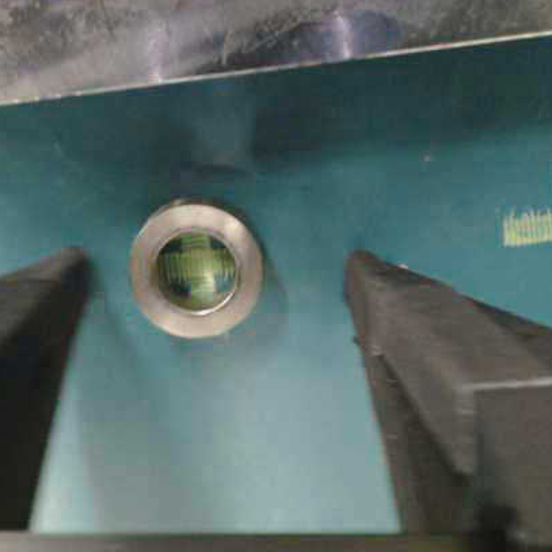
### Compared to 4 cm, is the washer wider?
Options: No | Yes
No

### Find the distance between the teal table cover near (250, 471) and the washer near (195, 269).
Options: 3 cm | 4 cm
4 cm

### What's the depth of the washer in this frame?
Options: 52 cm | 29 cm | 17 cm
17 cm

